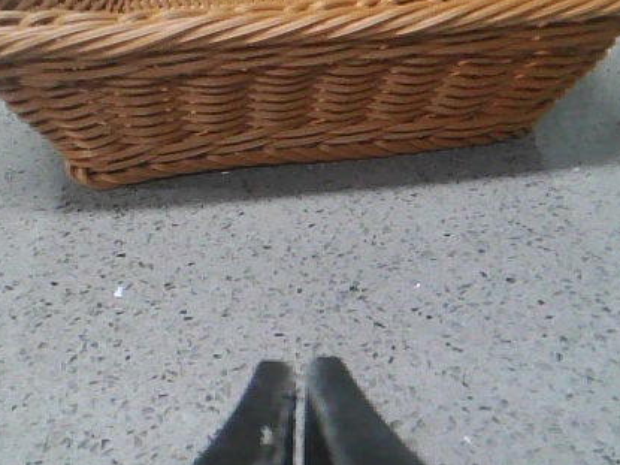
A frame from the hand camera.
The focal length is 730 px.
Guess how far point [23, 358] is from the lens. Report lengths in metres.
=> Approximately 0.193 m
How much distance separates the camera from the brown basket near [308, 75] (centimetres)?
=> Approximately 22.4 cm
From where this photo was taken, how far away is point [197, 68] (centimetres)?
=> Approximately 21.5 cm
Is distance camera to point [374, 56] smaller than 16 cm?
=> No
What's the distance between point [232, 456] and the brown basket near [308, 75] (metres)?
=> Approximately 0.161 m
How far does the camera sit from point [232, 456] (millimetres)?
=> Approximately 80 mm
